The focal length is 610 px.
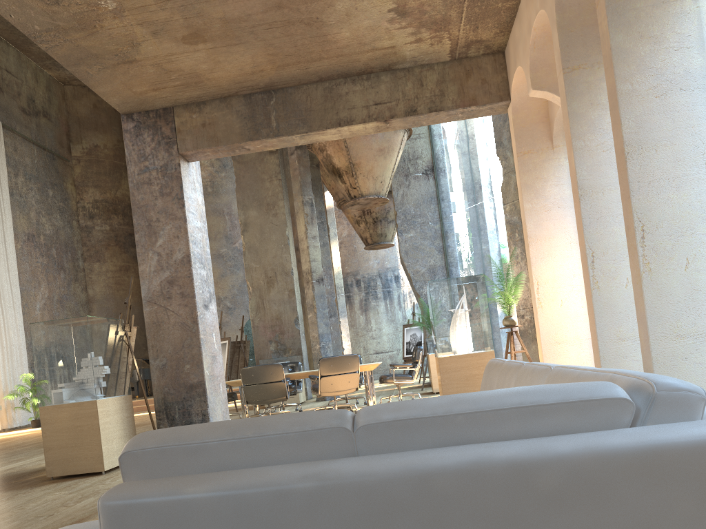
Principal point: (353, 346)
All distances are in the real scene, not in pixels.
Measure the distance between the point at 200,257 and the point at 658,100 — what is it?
16.4ft

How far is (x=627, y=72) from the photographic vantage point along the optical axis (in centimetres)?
354

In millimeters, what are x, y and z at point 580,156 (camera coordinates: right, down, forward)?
(1693, -1410, 4502)

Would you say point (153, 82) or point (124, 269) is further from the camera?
point (124, 269)

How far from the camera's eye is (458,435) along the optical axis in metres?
1.25

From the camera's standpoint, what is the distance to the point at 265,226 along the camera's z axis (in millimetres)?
13727

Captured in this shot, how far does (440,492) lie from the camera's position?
1.13 m

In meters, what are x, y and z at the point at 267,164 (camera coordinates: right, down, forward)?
(-1.95, -4.13, 13.74)

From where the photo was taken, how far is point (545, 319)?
21.0 ft

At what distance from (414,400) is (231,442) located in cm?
41

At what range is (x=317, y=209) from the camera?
48.0 feet

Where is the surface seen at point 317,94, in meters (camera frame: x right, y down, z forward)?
(-0.39, -2.74, 6.59)

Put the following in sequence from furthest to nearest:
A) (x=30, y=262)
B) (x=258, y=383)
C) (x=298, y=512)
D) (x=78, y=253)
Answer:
(x=78, y=253) → (x=30, y=262) → (x=258, y=383) → (x=298, y=512)

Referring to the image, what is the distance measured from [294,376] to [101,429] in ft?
12.4

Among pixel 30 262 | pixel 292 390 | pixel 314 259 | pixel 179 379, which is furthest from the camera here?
pixel 30 262

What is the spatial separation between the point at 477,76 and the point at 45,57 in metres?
18.3

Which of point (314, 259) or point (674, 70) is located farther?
point (314, 259)

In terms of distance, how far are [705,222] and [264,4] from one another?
384 centimetres

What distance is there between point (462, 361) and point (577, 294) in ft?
4.57

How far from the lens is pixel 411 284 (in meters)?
13.6

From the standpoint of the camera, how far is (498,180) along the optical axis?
1533 centimetres

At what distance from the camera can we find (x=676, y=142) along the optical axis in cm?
351

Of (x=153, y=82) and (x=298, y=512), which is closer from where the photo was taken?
(x=298, y=512)
